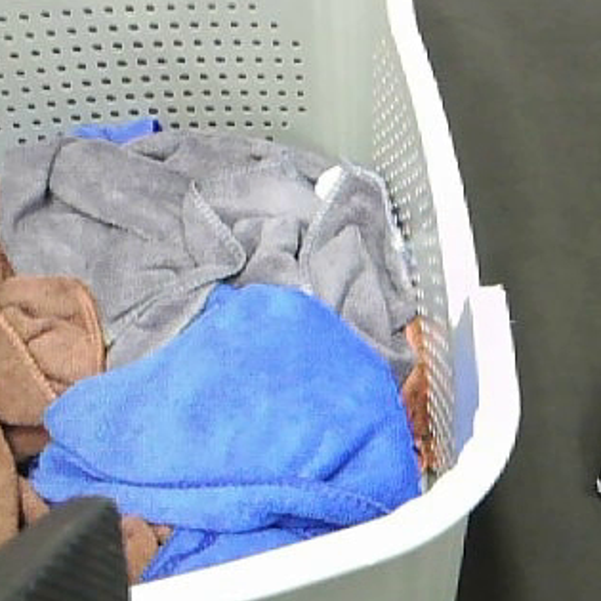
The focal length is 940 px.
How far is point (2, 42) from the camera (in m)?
0.48
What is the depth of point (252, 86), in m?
0.52
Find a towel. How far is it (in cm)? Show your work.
Location: (163, 216)
Edges: (1, 241), (403, 260)
Span in the image = √((403 − 1)² + (260 − 241)²) = 402 px
Physical span ≈ 18.3 cm
Depth = focal length × physical span ÷ span in the image = 940 × 18.3 ÷ 402 = 42.8 cm
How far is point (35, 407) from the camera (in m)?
0.40
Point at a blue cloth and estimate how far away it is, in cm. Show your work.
Location: (256, 435)
Edges: (31, 480), (390, 374)
Span in the image = √((390 − 31)² + (480 − 374)²) = 374 px
Physical span ≈ 15.0 cm
Depth = focal length × physical span ÷ span in the image = 940 × 15.0 ÷ 374 = 37.7 cm
